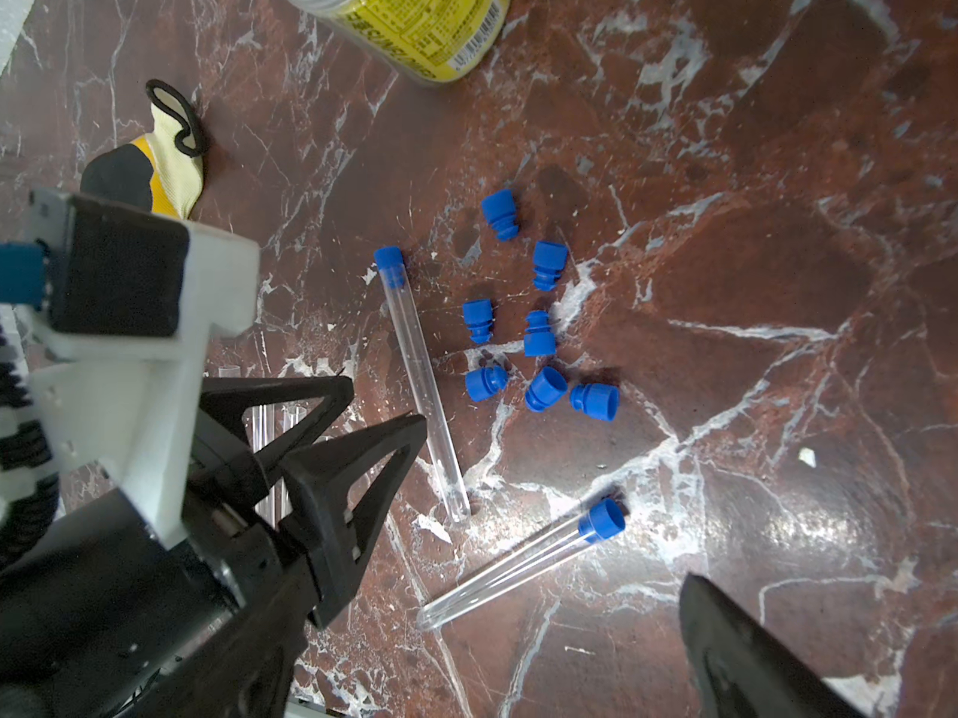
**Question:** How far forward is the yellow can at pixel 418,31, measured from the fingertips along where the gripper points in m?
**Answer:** 0.154

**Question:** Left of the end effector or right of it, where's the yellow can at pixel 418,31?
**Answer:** left

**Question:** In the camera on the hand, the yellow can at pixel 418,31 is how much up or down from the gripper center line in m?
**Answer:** up: 0.129

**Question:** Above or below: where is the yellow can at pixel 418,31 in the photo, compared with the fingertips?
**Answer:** above

